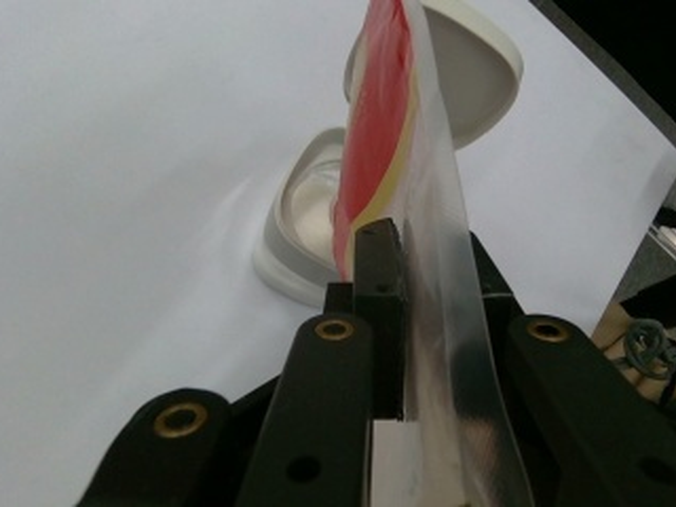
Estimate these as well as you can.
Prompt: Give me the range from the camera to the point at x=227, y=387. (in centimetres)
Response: 28.8

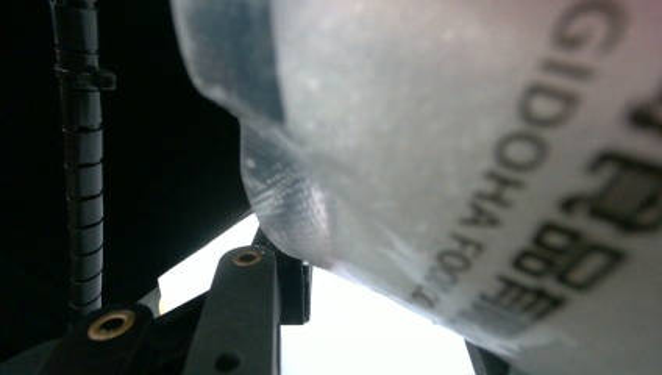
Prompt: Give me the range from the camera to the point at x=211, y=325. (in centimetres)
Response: 6.1

